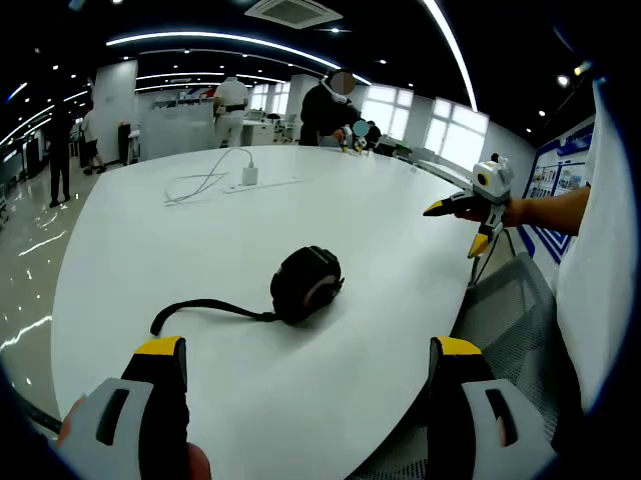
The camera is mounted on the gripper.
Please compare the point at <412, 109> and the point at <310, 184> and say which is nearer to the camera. The point at <310, 184>.
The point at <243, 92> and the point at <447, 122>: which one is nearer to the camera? The point at <243, 92>.
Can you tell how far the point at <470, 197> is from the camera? 32.8 cm.
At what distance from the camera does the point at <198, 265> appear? 29.4 cm.
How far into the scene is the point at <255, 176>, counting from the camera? 58.0 cm.
